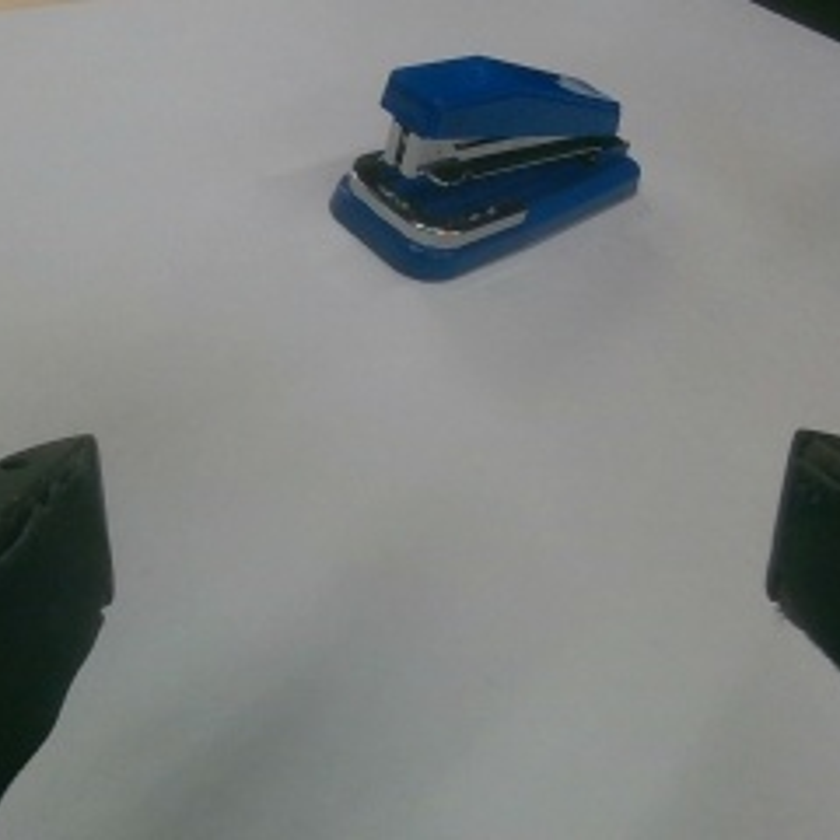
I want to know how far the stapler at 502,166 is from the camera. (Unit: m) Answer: 0.265 metres
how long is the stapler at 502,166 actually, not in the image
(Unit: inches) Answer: 4.4 inches
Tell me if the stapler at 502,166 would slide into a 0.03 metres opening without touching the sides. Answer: Nope
